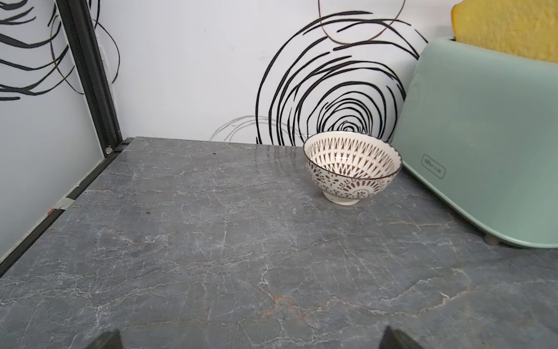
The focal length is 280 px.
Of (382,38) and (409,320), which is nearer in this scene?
(409,320)

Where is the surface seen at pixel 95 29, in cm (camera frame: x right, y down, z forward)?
(-29.9, -21.9, 43.0)

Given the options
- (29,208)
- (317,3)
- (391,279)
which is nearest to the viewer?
(391,279)

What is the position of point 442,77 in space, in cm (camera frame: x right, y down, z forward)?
(19.2, -10.7, 36.1)

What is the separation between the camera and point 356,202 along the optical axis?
36.7 cm

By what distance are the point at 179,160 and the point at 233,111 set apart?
0.436ft

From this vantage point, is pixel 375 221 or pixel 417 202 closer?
pixel 375 221

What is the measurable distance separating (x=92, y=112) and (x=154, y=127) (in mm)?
104

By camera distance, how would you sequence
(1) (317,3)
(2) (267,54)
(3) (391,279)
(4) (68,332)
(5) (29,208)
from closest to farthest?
(4) (68,332) < (3) (391,279) < (5) (29,208) < (1) (317,3) < (2) (267,54)

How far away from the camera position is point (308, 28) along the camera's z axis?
440mm

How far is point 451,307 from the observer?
25.8cm

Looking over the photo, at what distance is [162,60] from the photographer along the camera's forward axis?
454 mm

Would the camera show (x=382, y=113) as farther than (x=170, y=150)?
Yes

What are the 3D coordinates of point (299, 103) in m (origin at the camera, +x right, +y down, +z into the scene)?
(0.032, -0.114, 0.493)

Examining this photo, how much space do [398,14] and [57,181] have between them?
21.97 inches

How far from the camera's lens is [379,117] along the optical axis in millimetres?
507

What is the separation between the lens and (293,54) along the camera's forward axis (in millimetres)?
457

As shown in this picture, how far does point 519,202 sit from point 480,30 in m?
0.187

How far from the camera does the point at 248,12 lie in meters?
0.426

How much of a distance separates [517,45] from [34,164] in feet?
1.925

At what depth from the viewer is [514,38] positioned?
0.317 meters

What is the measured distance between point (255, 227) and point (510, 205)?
0.835 ft

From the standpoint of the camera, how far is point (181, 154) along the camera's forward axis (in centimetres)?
44.3
